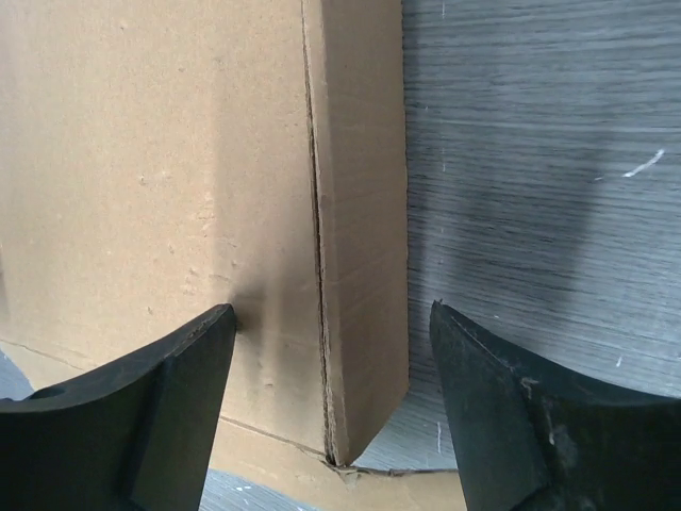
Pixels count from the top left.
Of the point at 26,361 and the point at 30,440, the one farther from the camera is the point at 26,361.
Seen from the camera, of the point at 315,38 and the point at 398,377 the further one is the point at 398,377.
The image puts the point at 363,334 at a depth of 14.5 cm.
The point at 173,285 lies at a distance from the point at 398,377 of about 10.0 cm.
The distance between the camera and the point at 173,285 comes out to 16.4 cm.
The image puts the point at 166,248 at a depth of 16.2 cm.
